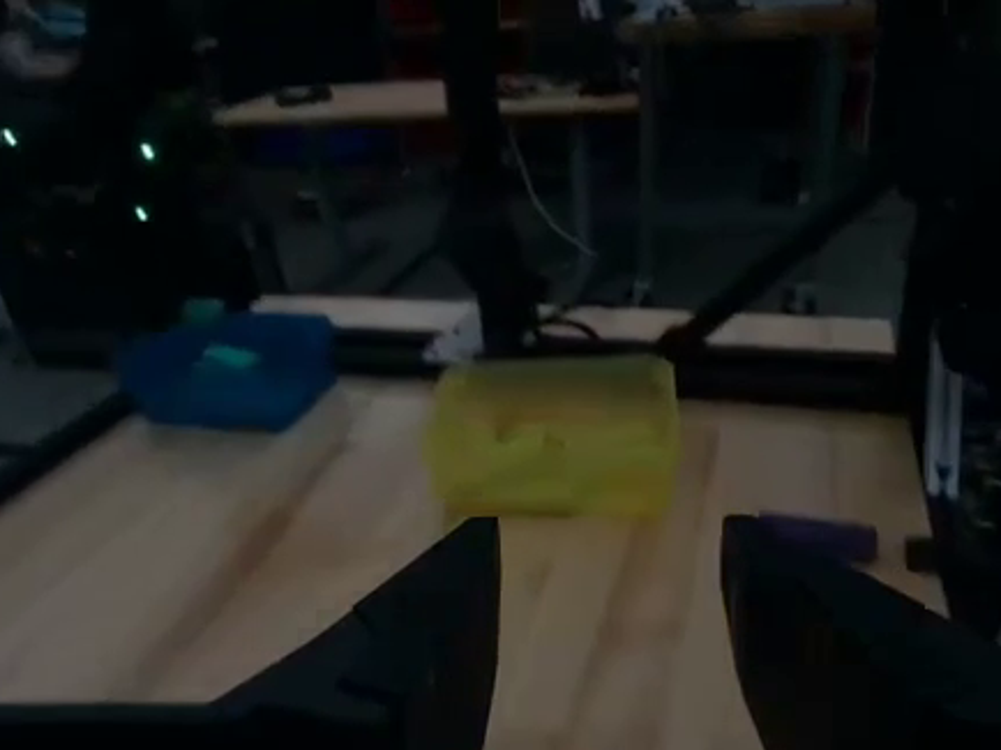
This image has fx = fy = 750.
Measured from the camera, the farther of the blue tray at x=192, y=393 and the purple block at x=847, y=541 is the blue tray.
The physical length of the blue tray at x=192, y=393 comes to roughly 20.1 cm.
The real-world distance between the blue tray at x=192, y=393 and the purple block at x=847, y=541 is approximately 57.6 cm.
